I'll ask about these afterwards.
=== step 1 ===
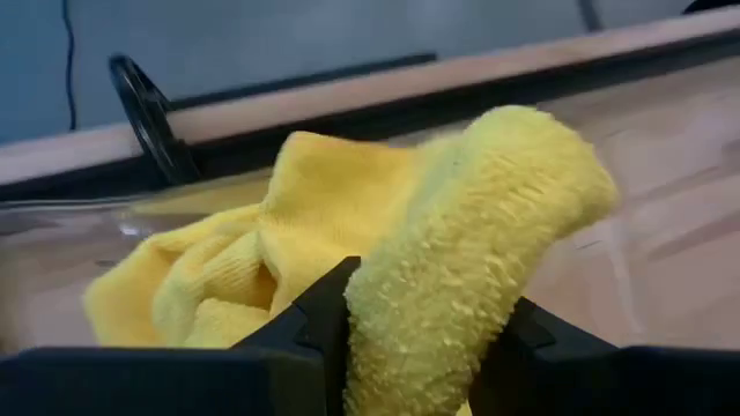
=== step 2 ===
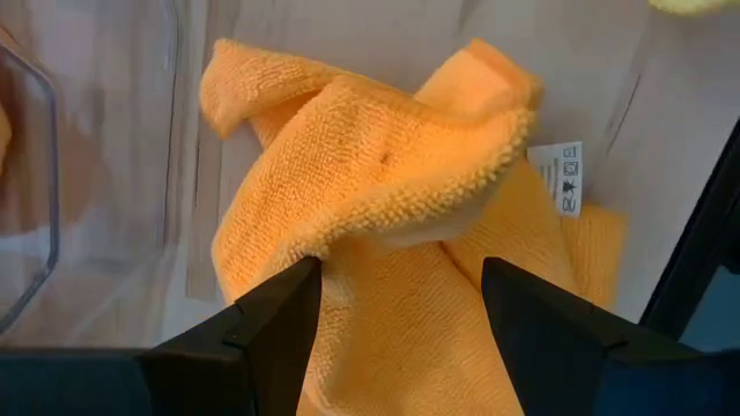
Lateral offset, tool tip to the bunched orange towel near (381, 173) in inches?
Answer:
0.3 inches left
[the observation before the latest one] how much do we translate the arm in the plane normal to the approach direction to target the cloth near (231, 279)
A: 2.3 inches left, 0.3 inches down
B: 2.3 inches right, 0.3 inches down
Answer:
A
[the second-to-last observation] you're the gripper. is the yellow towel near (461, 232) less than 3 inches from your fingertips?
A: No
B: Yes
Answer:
B
